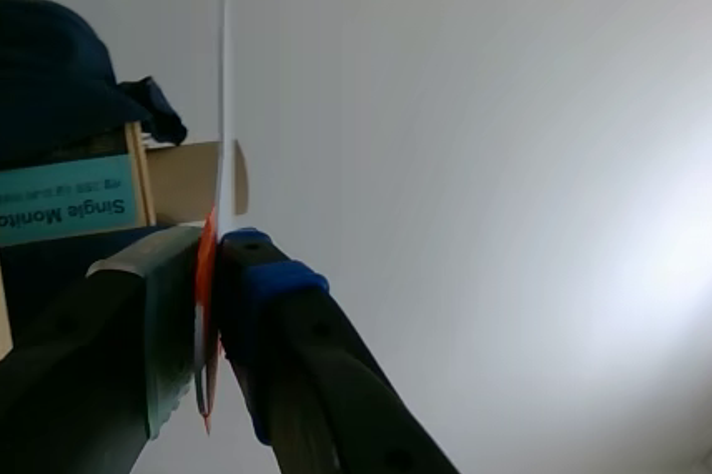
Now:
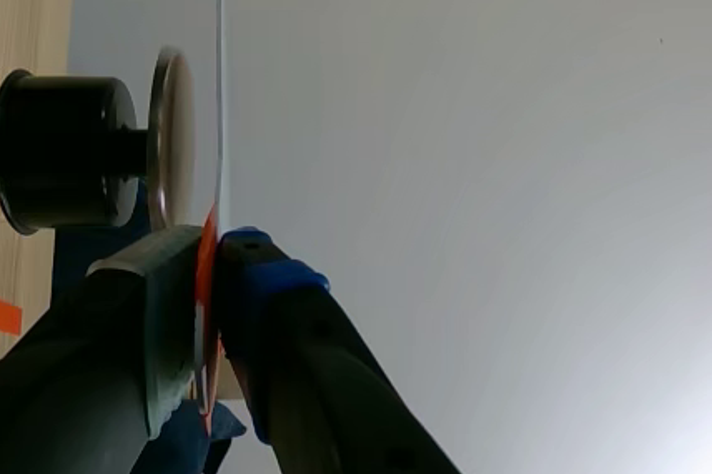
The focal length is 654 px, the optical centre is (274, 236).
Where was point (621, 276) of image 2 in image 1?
[587, 50]
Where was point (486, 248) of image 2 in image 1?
[446, 38]
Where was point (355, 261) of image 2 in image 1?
[312, 70]
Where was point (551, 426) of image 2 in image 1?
[524, 209]
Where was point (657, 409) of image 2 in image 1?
[626, 180]
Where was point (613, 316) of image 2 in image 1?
[580, 93]
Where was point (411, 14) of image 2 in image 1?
out of view
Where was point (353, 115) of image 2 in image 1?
out of view
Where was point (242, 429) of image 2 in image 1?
hidden
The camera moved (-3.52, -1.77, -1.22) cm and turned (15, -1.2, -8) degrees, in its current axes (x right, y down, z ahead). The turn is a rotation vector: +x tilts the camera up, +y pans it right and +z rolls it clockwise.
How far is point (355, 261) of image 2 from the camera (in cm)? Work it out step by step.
Same point in image 1: (312, 70)
Lens distortion: small
With the camera's turn undone = (312, 70) rotated by (-15, 1.2, 8) degrees = (335, 252)
Parallax in x = 335 - 355 = -20 px
Pixels from centre = 335 - 274 = 61 px
Depth = (focal length · move right - pixels from centre · move ahead) / parallax = (654 · (-3.52) - 61 · (-1.22)) / (-20) = (-2302.08 - (-74.42)) / (-20) = -2227.66 / (-20) = 111.4 cm
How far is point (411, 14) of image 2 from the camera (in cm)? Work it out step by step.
Same point in image 1: out of view, so can't triangulate
Depth ≈ 94.6 cm
